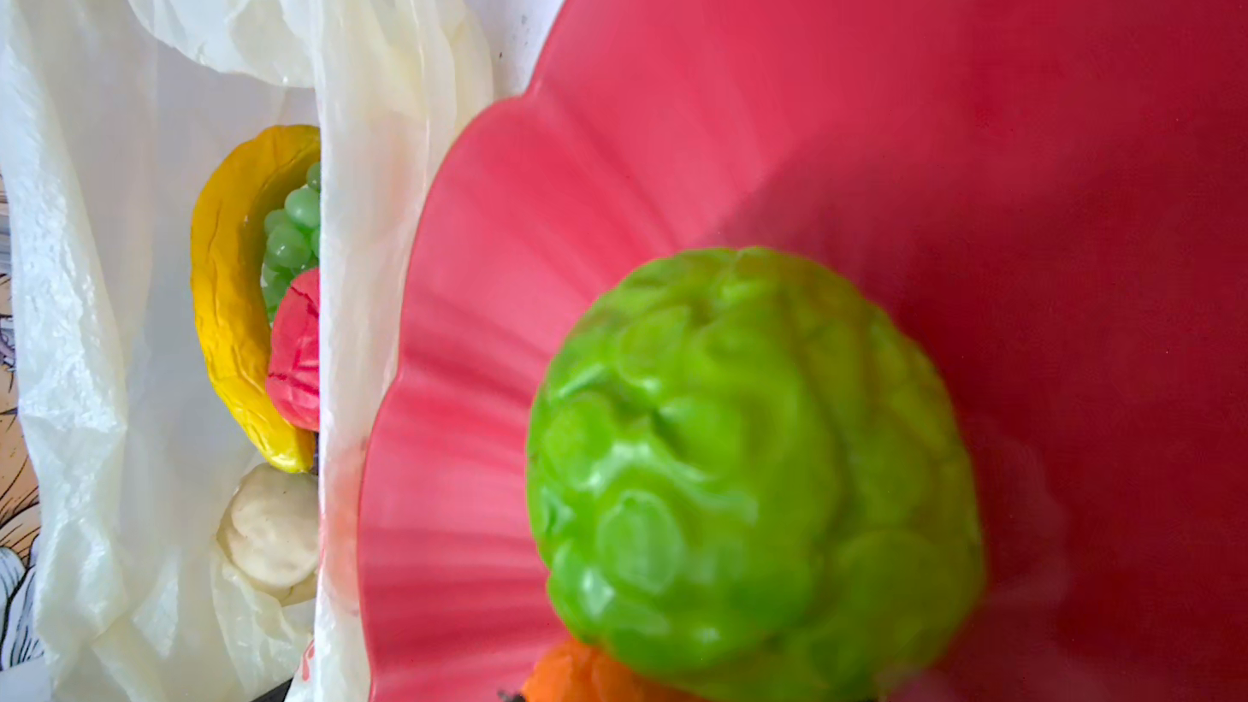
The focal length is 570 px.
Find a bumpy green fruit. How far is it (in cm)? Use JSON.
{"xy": [751, 474], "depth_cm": 7.5}
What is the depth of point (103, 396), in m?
0.236
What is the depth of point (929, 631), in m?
0.083
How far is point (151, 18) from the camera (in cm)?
21.1
